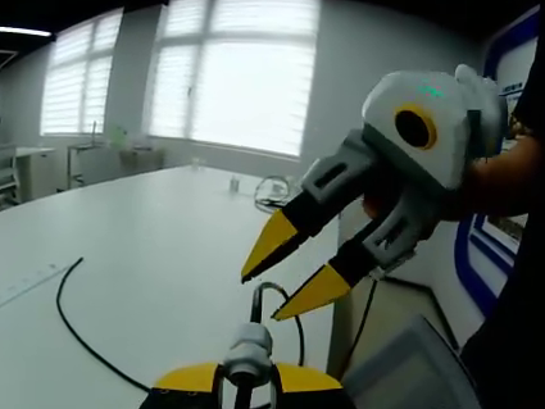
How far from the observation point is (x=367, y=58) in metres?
2.025

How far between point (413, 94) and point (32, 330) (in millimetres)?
550

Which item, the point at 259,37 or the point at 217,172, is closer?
the point at 217,172

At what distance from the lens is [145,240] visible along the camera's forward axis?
69.2cm

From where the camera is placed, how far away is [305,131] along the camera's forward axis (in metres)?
2.307

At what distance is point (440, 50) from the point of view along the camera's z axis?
1.812 m

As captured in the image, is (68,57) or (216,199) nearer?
(216,199)

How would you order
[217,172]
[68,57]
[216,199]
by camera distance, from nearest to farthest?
[216,199] → [217,172] → [68,57]

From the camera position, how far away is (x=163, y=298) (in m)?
0.464

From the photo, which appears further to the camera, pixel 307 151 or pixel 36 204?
pixel 307 151

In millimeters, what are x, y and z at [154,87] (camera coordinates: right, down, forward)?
(-1263, -1351, 2631)

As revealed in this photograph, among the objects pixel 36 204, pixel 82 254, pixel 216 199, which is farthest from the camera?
pixel 216 199

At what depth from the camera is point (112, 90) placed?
2.729 metres

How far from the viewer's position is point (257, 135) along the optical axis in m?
2.474

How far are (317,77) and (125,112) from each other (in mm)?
2169

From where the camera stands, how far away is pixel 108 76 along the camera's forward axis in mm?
2753

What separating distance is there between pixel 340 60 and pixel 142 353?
8.043 ft

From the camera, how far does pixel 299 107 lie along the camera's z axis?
2.317 metres

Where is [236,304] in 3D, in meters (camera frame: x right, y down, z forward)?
(-0.068, 0.193, 0.496)

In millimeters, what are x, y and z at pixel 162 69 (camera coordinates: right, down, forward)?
(-1160, -1540, 2568)

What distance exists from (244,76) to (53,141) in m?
3.277

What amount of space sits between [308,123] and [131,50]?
2.302 m

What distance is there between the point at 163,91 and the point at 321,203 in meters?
2.985
